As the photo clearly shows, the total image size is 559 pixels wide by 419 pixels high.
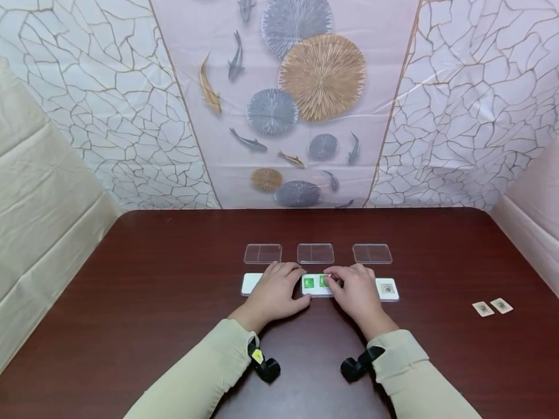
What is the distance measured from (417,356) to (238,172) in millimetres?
525

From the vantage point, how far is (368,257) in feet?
2.032

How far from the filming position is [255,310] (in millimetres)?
485

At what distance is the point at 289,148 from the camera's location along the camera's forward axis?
0.598m

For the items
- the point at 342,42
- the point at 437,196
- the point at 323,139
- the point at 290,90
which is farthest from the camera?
the point at 437,196

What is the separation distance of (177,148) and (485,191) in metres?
0.761

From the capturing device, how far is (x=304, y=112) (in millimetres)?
531

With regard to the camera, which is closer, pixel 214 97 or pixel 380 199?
pixel 214 97

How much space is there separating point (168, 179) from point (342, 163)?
1.365ft

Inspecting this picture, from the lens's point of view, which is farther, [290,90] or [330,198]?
[330,198]

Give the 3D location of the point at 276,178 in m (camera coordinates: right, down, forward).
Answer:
(-0.007, -0.082, 0.674)

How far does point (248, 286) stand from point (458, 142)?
55.2cm

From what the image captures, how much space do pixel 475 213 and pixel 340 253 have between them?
42.5cm

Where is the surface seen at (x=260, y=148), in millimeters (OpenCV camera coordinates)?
(-39, -145, 607)

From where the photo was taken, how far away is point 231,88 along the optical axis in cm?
50.9

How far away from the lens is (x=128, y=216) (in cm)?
80.2

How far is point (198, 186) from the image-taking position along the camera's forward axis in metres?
0.724

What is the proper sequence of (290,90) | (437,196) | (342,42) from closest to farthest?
(342,42) → (290,90) → (437,196)

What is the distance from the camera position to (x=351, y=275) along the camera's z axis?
502 millimetres

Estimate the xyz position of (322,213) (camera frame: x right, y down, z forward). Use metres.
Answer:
(0.121, 0.013, 0.783)

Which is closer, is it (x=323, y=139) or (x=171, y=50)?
(x=171, y=50)

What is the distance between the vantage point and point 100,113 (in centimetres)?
57.2

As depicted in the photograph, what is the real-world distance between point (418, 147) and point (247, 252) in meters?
0.454
